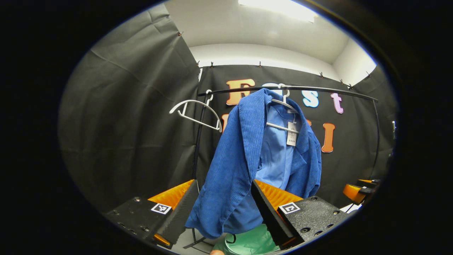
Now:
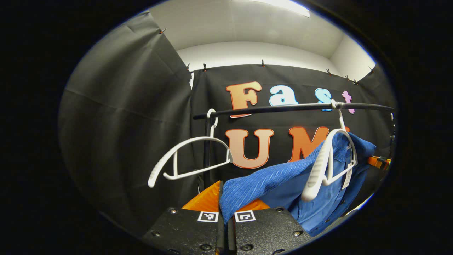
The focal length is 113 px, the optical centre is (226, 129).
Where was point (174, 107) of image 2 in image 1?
[184, 93]
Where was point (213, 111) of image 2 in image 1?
[210, 91]
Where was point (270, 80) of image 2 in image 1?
[263, 78]
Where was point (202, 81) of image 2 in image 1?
[208, 75]
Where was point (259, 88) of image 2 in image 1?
[253, 84]
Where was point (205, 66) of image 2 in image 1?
[212, 64]
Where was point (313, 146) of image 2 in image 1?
hidden
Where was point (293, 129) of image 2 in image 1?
hidden
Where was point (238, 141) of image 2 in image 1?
hidden
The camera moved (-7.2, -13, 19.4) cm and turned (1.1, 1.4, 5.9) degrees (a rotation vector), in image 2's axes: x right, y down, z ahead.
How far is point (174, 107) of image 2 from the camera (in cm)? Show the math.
In image 1: (184, 93)
Lens distortion: too large to triangulate
Estimated depth ~ 67.0 cm
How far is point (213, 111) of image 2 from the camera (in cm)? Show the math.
In image 1: (210, 91)
Lens distortion: too large to triangulate
Estimated depth ~ 31.5 cm
